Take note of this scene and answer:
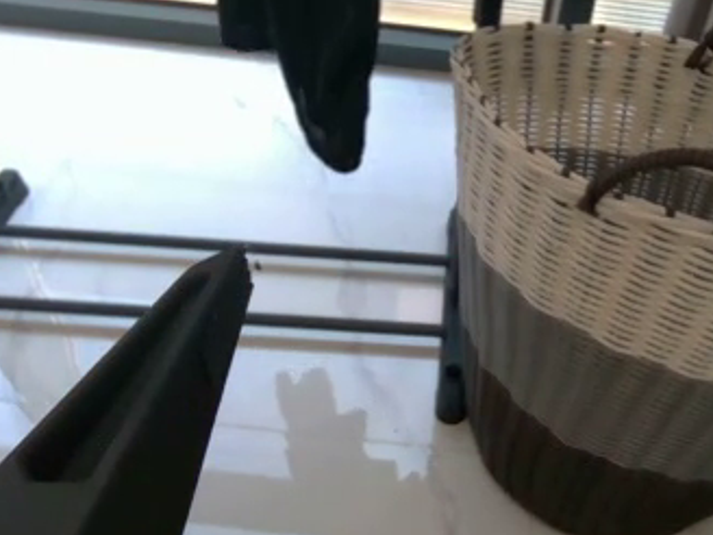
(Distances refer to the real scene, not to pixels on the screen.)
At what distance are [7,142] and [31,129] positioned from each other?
6.3cm

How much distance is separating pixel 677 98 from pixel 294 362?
757mm

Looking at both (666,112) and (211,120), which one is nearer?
(666,112)

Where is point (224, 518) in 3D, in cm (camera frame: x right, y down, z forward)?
(-19.0, 36.9, 106.2)

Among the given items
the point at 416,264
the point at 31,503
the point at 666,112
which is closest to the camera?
the point at 31,503

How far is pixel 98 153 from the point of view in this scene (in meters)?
1.723

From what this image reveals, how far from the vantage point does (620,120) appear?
1004 millimetres

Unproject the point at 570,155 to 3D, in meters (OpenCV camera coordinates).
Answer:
(0.326, -0.171, 1.043)

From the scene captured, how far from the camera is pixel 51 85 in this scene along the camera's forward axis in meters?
1.910

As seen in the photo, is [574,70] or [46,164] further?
[46,164]

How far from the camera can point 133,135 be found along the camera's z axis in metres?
1.765

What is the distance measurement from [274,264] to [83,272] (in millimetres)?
364

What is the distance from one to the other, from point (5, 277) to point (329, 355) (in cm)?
65.0

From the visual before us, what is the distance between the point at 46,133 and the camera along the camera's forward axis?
177.6 centimetres

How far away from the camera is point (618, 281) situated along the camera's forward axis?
64.0 centimetres

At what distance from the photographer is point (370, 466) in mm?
1111

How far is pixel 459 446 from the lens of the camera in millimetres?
1125

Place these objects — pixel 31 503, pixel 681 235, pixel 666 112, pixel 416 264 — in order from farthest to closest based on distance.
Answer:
pixel 416 264, pixel 666 112, pixel 681 235, pixel 31 503

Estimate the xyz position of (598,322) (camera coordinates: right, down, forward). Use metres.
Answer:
(0.246, 0.056, 0.687)

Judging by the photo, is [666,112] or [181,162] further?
[181,162]

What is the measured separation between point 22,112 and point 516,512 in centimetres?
150.8

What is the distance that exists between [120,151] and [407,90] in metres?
0.729

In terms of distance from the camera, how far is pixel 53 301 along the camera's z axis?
4.527 ft
